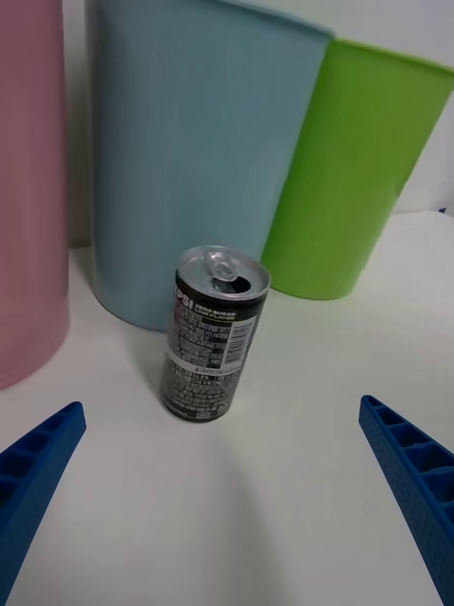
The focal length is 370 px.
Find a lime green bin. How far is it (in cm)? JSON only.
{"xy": [359, 170], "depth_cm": 31.4}
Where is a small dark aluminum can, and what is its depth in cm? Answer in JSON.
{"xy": [213, 334], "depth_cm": 19.7}
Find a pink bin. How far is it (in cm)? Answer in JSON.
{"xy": [28, 190], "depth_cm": 18.5}
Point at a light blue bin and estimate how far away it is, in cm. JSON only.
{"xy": [198, 160], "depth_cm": 22.8}
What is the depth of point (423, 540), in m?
0.09
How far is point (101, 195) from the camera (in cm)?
26.4
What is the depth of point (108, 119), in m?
0.23
